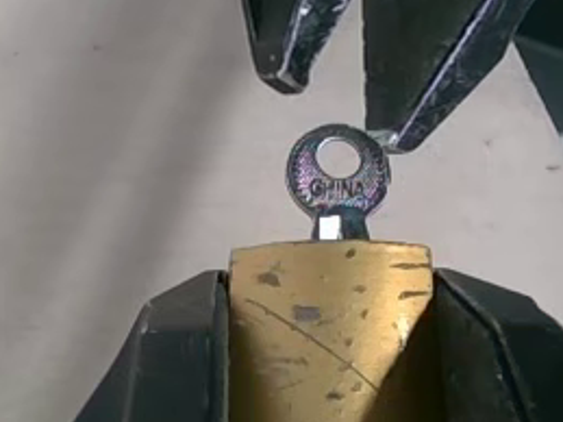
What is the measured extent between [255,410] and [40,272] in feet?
0.442

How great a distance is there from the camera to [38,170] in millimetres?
226

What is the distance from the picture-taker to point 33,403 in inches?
7.47

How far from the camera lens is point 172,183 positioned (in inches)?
9.33

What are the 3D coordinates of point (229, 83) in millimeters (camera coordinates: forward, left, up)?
(265, 16, 39)

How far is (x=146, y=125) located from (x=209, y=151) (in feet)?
0.064

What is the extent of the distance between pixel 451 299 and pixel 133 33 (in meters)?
0.198

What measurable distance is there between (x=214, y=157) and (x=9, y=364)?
0.279 feet

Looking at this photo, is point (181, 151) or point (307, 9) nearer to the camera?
point (307, 9)

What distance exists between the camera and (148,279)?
0.713ft

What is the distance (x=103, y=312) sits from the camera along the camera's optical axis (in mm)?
208

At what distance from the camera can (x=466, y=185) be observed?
0.892 ft

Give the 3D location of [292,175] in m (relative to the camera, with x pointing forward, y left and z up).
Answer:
(0.105, -0.001, 0.004)

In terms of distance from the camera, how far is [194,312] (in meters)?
0.084

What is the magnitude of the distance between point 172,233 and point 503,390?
16.3 centimetres

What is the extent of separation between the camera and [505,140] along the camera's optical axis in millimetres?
289

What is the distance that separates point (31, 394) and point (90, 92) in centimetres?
9.4

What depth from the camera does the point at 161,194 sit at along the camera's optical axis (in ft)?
0.766

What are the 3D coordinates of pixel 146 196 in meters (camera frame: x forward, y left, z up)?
(0.232, 0.037, 0.004)

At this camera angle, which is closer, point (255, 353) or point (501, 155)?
point (255, 353)

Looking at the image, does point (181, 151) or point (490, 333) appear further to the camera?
point (181, 151)
